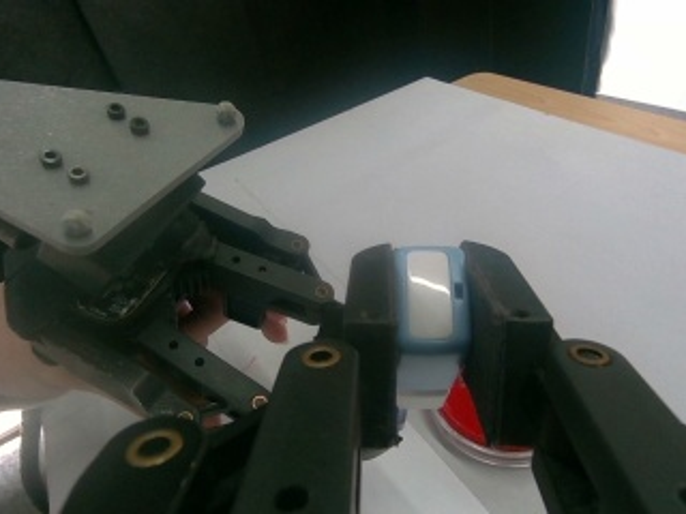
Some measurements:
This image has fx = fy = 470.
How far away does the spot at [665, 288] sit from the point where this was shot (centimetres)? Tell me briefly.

26.6 cm or so.

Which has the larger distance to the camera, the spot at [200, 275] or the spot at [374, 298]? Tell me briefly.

Looks like the spot at [200, 275].

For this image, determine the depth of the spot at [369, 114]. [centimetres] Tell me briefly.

Somewhere near 55.2 cm.

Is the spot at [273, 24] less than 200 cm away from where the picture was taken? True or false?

True

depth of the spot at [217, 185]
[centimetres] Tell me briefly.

Around 48.8 cm.

